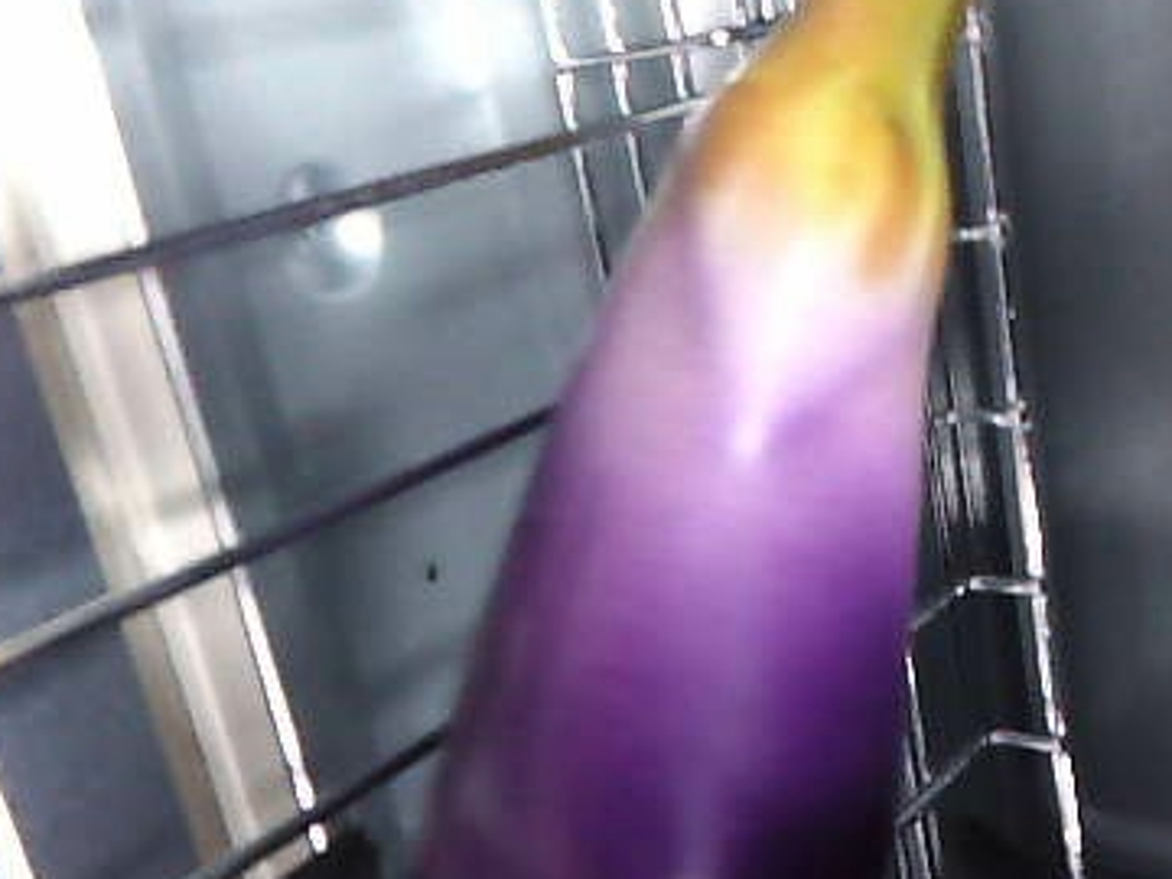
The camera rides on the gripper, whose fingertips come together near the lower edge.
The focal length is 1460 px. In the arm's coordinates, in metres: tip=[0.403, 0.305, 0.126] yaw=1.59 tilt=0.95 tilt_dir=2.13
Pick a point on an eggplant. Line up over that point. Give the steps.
Eggplant: pixel (698, 724)
Where the gripper would land: (669, 875)
Offset right in the picture: about -0.018 m
Offset up in the picture: about 0.014 m
Picture right, in the arm's axes = (cos(yaw), sin(yaw)) = (cos(1.59), sin(1.59)) = (-0.019, 1.000)
Picture up, in the arm's axes = (-sin(yaw), cos(yaw)) = (-1.000, -0.019)
Move = offset right * picture right + offset up * picture up = -0.018 * (-0.019, 1.000) + 0.014 * (-1.000, -0.019) = (-0.014, -0.018) m
Target = tip + move = (0.403, 0.305) + (-0.014, -0.018) = (0.389, 0.287) m
Distance to move = sqrt((-0.014)^2 + (-0.018)^2) = 0.023 m
Lined up already (within 0.02 m)? 0.023 >= 0.02, so no
